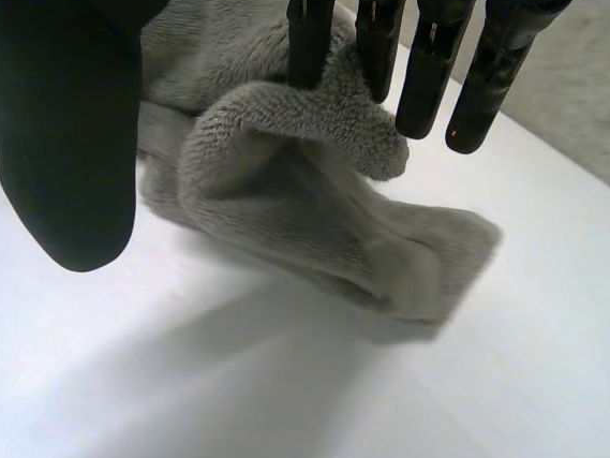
Prompt: distance from pixel 570,160 to pixel 391,432? Use centimetres. Just the number.
Response: 51

Prompt: Camera-to-pixel 391,432 range? Use centimetres. Just the number.
Response: 30

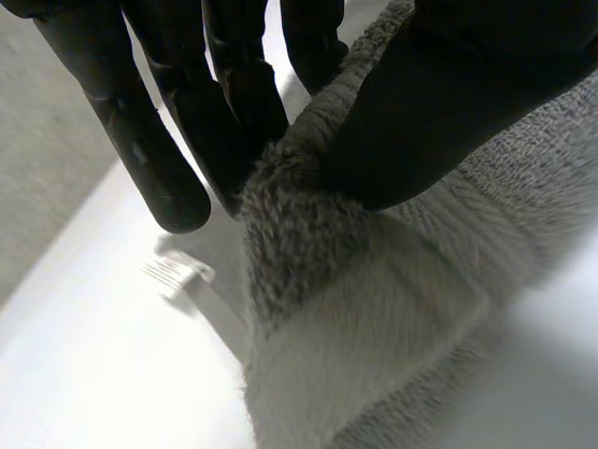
Prompt: distance from pixel 51,204 to pixel 5,377? Use centimetres. Just the number.
Response: 26

Prompt: Camera-to-pixel 54,294 range? Use centimetres. Just the number.
Response: 51

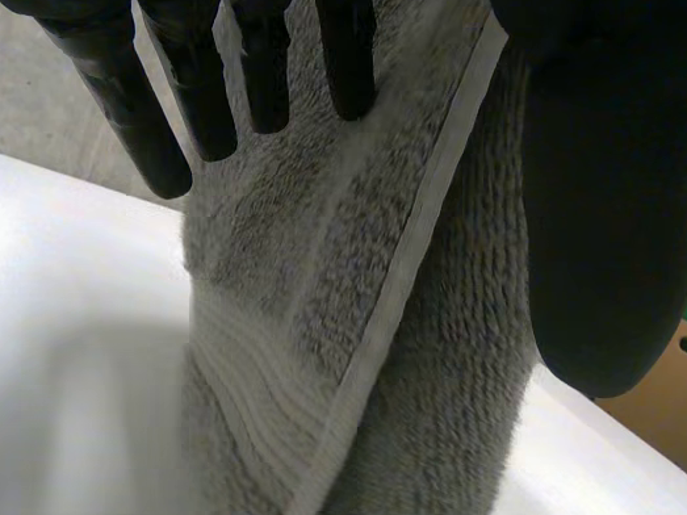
Prompt: distance from pixel 0,61 to pixel 40,153? Use centimetres. Just the number.
Response: 10

Prompt: Camera-to-pixel 95,175 range? Use centimetres. Just the number.
Response: 65

